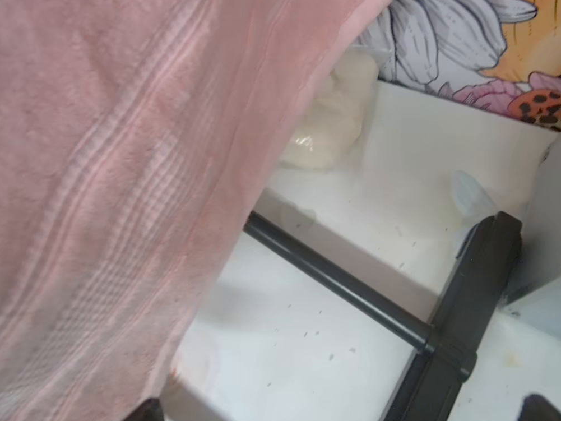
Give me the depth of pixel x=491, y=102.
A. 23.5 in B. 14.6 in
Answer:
B
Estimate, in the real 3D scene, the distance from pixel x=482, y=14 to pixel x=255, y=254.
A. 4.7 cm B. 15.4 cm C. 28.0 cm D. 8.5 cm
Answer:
C
